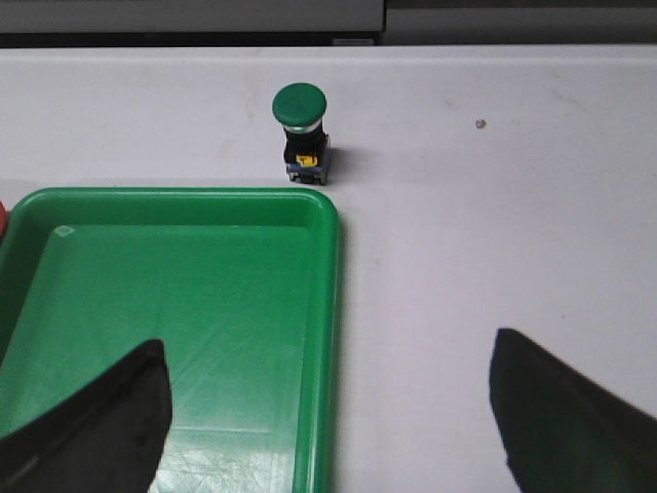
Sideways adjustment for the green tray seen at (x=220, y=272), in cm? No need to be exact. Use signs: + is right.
-8

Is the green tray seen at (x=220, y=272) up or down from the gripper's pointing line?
down

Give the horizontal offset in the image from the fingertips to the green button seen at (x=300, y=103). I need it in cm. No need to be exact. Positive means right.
-2

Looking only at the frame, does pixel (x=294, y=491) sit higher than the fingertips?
No

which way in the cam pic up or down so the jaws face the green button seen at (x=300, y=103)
up

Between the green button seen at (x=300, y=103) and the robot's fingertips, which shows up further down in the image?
The robot's fingertips

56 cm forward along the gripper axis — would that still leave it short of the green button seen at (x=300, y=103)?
No

